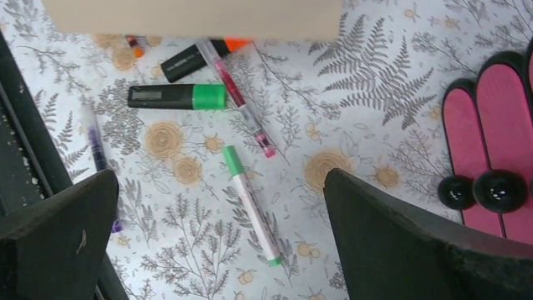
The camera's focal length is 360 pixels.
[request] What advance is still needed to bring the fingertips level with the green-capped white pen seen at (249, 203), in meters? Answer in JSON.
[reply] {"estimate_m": 0.090}
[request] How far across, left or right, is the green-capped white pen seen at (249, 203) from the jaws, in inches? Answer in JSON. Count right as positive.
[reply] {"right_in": 1.1}
